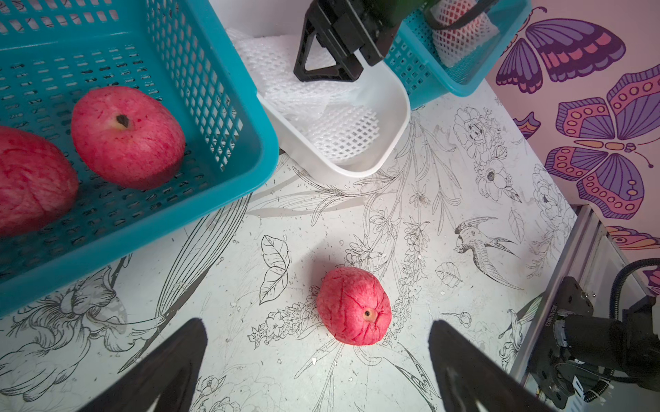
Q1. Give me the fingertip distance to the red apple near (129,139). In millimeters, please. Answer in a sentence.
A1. Measured from the fingertips, the red apple near (129,139) is 178 millimeters away.

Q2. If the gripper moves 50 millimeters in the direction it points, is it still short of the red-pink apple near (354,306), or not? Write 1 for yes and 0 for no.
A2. 1

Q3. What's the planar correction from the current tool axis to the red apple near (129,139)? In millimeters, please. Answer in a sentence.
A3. To center the red apple near (129,139) on the tool axis, the gripper moves 135 millimeters to the left and 51 millimeters up.

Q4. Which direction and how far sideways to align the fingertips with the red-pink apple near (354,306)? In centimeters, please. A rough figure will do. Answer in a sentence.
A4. The lateral move that lines the hand up with the red-pink apple near (354,306) is 3 centimeters to the right.

